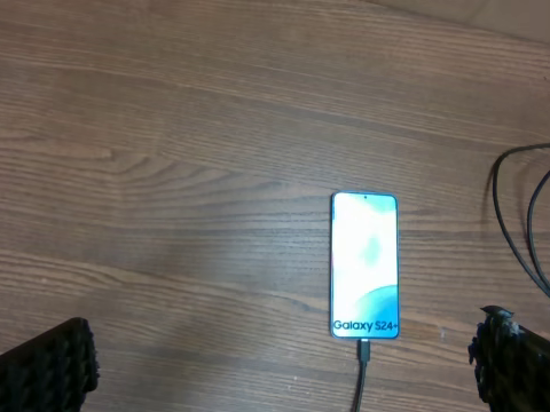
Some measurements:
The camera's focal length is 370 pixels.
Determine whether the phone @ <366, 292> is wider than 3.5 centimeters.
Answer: yes
